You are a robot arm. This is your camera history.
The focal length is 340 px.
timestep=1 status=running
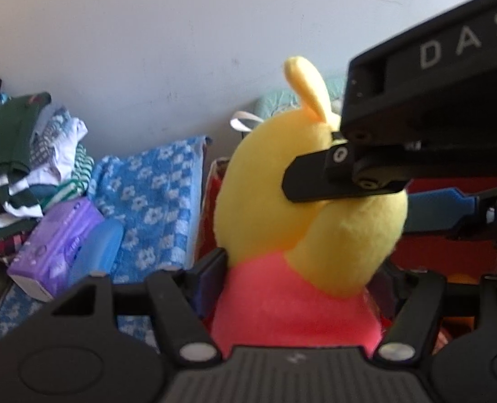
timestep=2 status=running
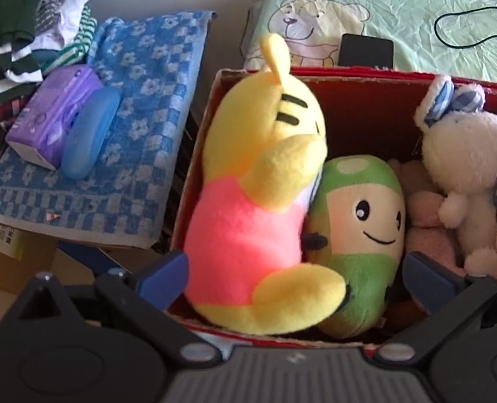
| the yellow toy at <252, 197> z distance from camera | 16.7 cm |
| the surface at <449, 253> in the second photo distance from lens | 19.7 cm |
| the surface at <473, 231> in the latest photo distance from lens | 19.8 cm |
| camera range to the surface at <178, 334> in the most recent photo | 7.1 cm |
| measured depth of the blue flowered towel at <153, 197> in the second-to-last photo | 49.9 cm |
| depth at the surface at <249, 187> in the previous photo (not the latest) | 12.9 cm |
